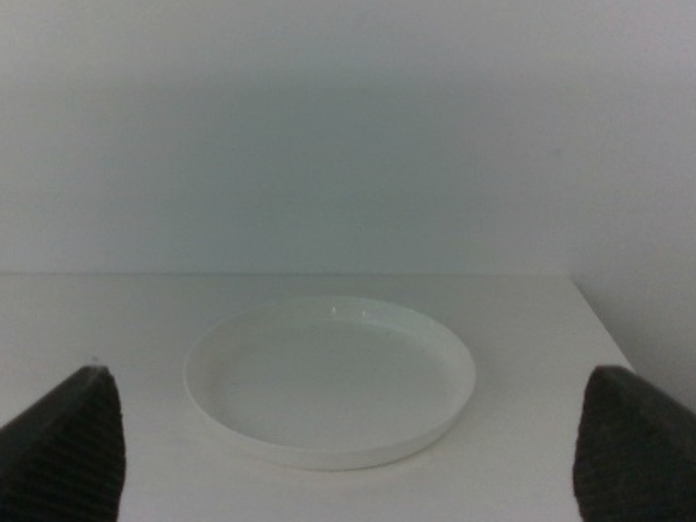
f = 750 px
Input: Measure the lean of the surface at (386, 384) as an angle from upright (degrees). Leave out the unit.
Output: 89
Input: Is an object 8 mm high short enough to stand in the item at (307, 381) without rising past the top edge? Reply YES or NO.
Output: YES.
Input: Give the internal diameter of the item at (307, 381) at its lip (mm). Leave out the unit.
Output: 181
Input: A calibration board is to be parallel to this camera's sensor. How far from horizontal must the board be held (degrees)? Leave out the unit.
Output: 67
